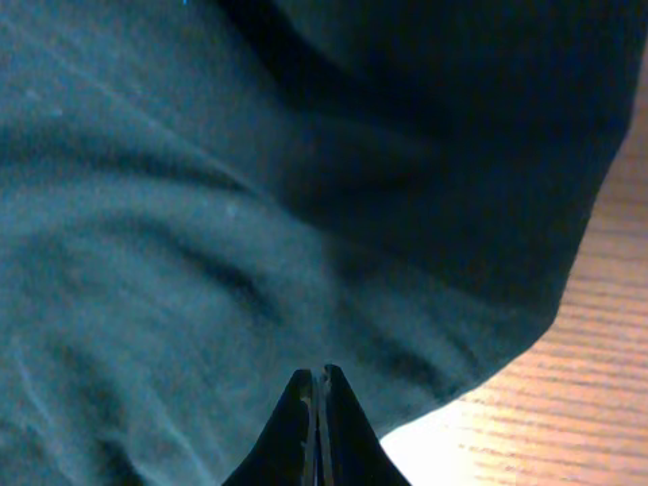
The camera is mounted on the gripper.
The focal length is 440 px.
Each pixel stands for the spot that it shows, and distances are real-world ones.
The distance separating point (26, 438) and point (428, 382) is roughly 13.2 cm.
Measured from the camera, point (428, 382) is 12.3 cm away.
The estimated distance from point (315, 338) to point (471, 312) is 4.3 cm.
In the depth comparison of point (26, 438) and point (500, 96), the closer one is point (500, 96).
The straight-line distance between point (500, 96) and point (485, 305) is 5.2 cm.
